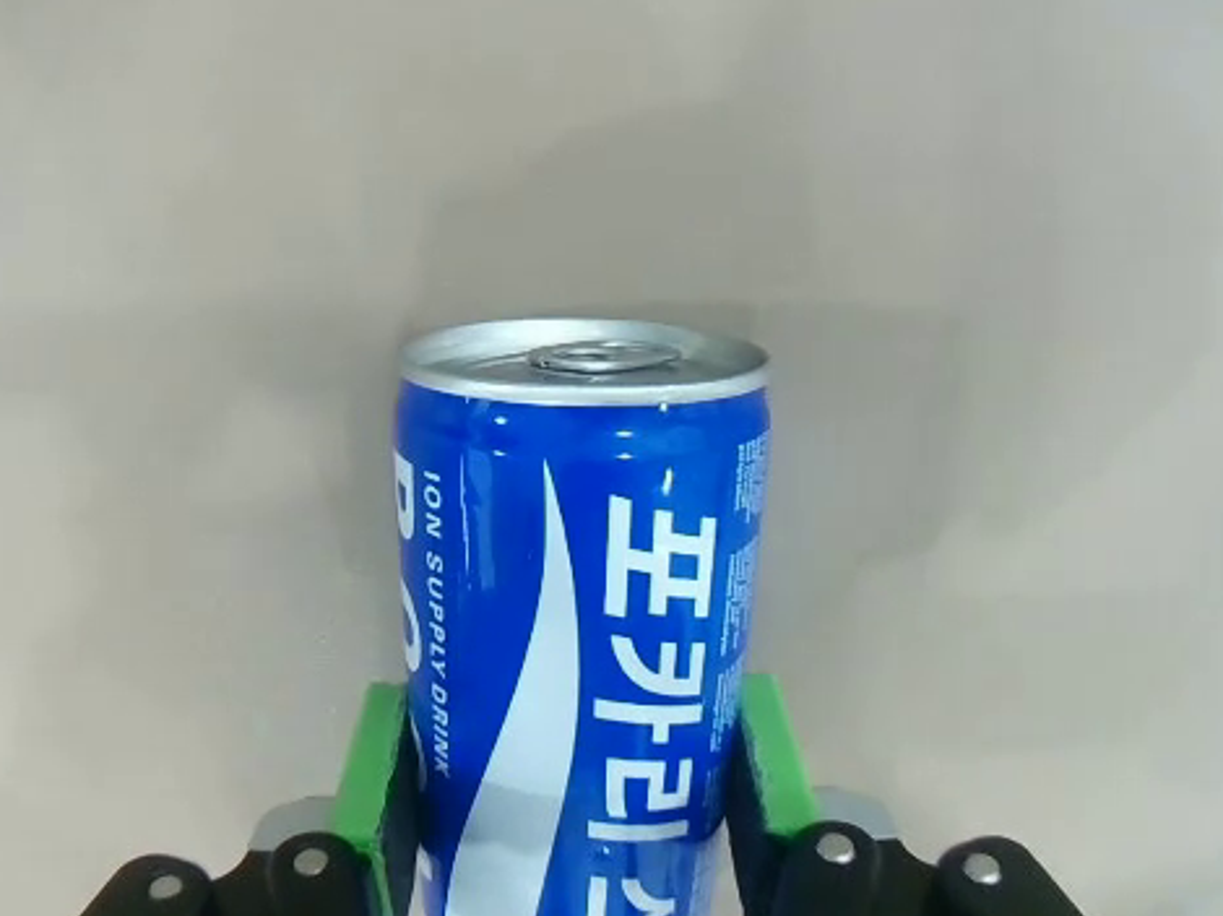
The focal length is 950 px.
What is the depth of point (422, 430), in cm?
11.2
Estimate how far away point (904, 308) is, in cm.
14.9
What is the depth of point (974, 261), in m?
0.145
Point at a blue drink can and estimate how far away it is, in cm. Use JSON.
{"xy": [578, 454], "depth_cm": 10.5}
